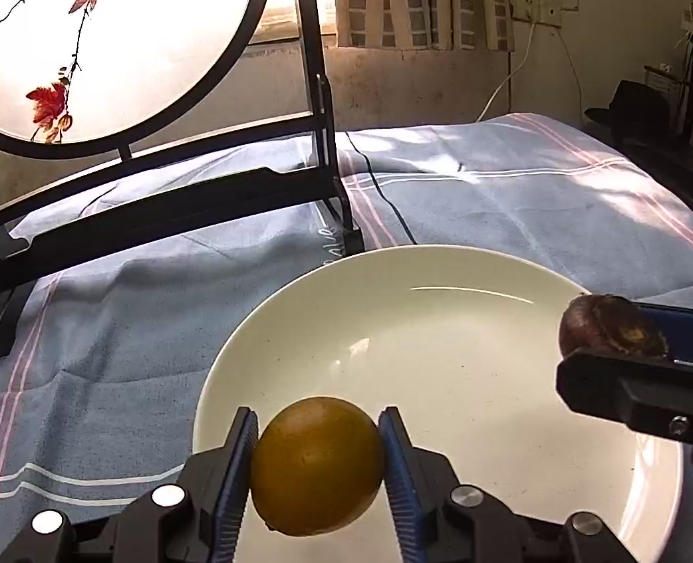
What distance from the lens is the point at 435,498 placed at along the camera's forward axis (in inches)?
3.01

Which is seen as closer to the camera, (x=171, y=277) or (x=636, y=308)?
(x=636, y=308)

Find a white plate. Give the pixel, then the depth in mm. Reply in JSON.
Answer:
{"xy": [455, 307], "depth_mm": 268}

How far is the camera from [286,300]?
251mm

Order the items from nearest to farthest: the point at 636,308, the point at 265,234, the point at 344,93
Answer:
the point at 636,308 < the point at 265,234 < the point at 344,93

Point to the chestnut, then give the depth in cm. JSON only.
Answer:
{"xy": [608, 323], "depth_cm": 10.0}

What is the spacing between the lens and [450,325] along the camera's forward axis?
261 mm

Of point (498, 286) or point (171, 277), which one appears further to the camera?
point (171, 277)

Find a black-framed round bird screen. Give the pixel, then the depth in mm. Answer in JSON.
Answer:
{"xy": [89, 15], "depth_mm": 220}

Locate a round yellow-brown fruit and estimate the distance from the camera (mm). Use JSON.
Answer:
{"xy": [316, 467], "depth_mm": 93}

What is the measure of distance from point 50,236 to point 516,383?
0.40 m

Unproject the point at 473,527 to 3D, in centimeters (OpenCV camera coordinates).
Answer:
(2.5, 4.6, 6.5)

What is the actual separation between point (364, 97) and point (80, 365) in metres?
0.96

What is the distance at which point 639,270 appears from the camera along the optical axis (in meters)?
0.31

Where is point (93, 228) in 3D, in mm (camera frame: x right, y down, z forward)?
(-229, -54, 321)

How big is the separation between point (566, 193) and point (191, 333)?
0.42m

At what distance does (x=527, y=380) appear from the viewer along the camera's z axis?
0.22 metres

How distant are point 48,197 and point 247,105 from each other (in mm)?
748

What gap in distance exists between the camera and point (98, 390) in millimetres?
236

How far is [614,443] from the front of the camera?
0.586 feet

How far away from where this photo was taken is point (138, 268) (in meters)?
0.34
